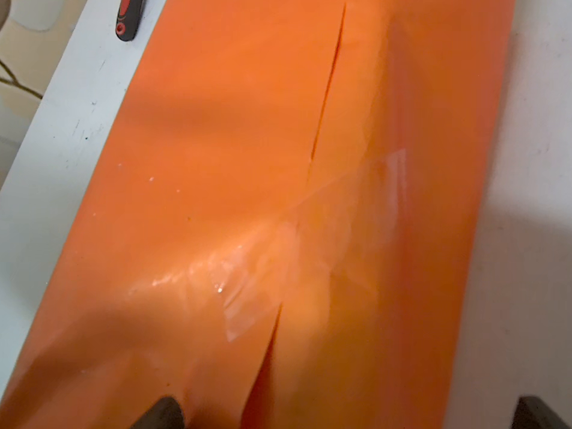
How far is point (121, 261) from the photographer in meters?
0.139

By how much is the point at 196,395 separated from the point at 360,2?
0.348ft

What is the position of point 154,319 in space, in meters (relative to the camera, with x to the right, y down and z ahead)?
(-0.035, 0.027, 0.121)

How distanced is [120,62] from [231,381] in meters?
0.395

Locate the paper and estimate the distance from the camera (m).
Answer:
(259, 120), 0.120 m

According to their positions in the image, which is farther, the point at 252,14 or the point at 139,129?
the point at 139,129

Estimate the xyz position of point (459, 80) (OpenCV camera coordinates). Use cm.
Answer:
(5.4, -3.9, 11.7)

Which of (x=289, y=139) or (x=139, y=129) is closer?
(x=289, y=139)

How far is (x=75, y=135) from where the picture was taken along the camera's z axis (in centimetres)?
44.3

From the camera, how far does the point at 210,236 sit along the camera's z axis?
116 millimetres

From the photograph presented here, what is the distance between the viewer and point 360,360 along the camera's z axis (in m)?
0.095

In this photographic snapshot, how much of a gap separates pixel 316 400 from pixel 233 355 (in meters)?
0.022

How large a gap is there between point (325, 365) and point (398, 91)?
2.68 inches

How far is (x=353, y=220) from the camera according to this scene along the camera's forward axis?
98 mm

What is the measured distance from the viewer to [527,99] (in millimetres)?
138

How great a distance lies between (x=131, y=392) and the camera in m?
0.121

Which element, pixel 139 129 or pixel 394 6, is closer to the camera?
pixel 394 6

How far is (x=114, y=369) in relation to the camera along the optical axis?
0.418 feet
